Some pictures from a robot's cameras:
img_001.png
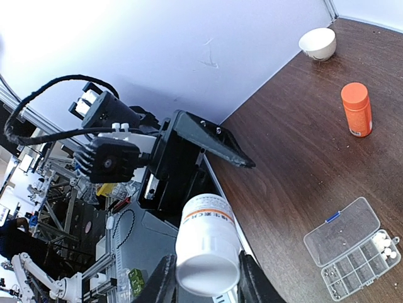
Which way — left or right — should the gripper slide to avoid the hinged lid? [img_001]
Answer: left
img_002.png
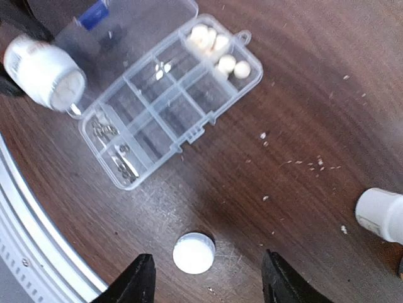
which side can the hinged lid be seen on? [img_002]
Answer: left
